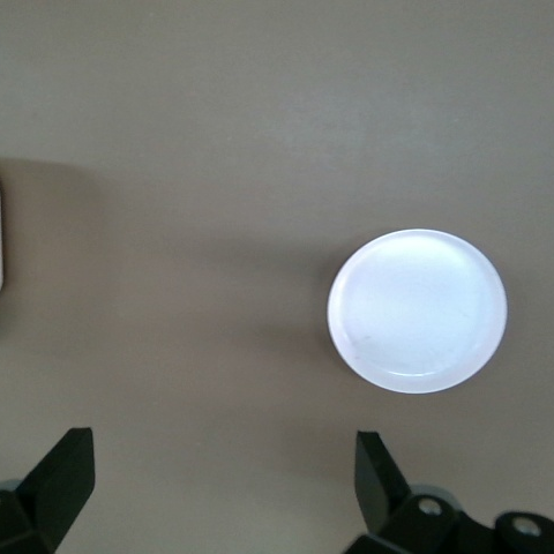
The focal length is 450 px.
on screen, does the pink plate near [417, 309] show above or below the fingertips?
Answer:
above
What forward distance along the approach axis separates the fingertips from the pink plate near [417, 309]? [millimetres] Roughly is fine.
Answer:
329 millimeters
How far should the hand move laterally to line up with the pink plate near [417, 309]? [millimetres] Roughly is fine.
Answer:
190 millimeters to the right
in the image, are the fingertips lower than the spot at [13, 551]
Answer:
no
